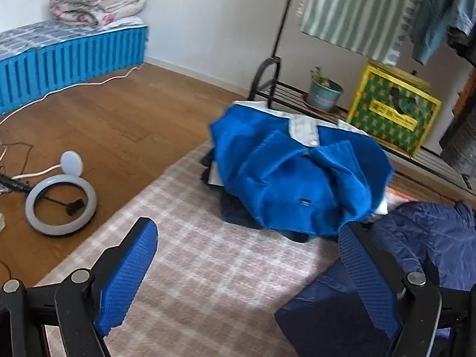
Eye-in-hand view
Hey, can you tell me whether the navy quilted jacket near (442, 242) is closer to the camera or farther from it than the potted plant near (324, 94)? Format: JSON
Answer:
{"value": "closer"}
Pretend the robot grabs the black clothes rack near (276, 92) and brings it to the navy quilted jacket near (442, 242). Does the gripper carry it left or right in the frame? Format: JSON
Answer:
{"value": "right"}
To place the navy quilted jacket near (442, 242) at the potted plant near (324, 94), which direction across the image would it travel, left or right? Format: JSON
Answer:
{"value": "left"}
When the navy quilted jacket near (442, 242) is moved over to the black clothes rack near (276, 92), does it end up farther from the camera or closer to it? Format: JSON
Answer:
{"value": "farther"}
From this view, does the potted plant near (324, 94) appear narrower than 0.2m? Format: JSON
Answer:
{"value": true}
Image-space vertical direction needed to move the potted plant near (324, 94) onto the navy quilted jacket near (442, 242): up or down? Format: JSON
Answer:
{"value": "down"}
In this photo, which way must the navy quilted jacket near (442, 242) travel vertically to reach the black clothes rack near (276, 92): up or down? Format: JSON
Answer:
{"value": "up"}
